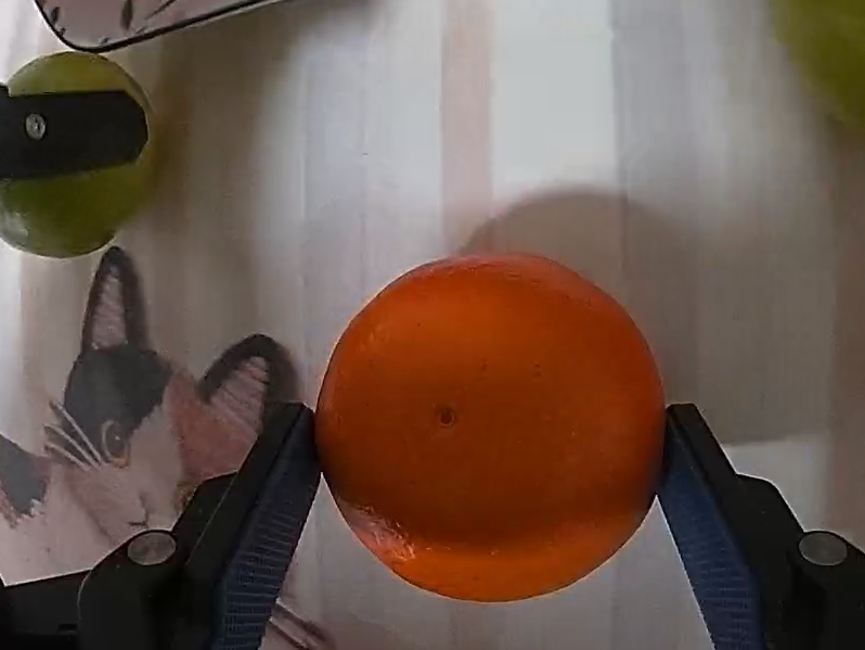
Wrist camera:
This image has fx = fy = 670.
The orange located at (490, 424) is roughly 5 cm across.
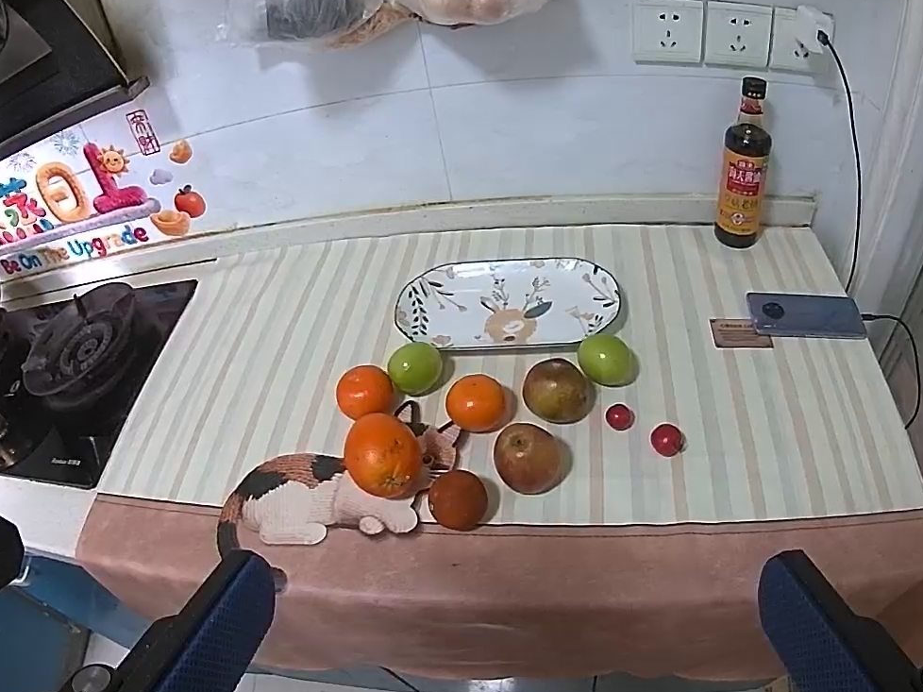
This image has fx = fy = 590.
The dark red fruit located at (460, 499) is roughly 6 cm across.
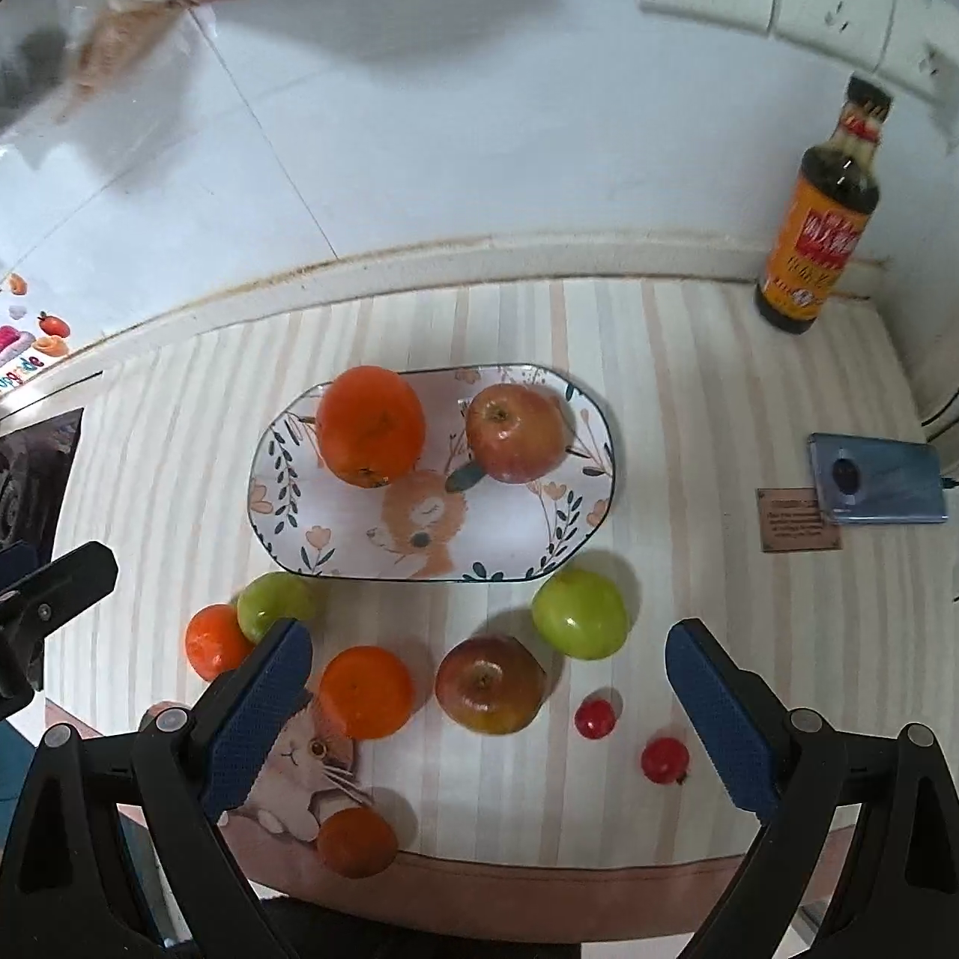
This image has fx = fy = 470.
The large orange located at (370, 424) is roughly 7 cm across.
